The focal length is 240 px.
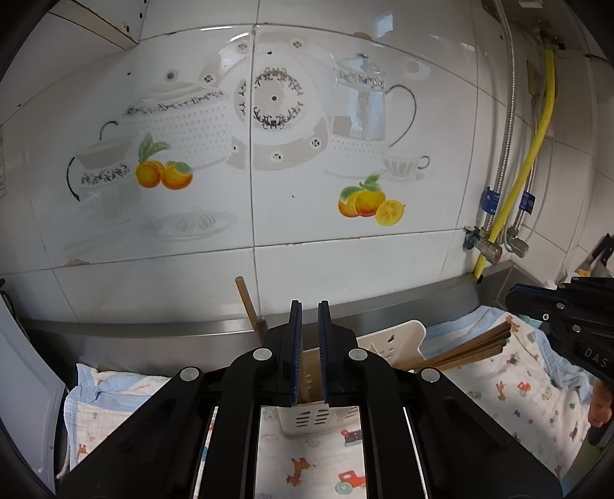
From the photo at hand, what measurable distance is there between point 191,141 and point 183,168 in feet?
0.097

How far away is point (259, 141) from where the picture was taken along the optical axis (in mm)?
215

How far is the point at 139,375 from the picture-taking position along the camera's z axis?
270mm

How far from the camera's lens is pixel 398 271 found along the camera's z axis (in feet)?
1.180

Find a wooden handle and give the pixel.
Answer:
(250, 303)

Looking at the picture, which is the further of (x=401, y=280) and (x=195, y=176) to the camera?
(x=401, y=280)

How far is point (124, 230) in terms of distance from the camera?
211 millimetres

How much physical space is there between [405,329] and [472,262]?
0.276 meters

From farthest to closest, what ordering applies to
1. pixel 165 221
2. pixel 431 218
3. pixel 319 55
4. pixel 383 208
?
pixel 431 218, pixel 383 208, pixel 165 221, pixel 319 55

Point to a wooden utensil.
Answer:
(307, 378)

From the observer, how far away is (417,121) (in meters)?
0.246

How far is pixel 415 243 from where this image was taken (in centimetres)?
34.2

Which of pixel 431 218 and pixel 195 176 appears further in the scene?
pixel 431 218

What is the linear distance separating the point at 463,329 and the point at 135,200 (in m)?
0.630

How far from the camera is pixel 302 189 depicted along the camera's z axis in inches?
9.98

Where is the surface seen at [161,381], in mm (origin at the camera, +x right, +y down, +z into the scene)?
(-229, 207, 269)

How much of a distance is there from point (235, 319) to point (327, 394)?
274mm

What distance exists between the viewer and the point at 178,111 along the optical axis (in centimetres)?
17.6

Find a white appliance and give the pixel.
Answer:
[23,369]

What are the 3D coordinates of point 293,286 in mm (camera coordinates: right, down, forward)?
(-21, 51, 315)

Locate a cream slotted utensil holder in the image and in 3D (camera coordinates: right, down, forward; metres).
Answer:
(392, 346), at (0.111, 0.132, 0.286)
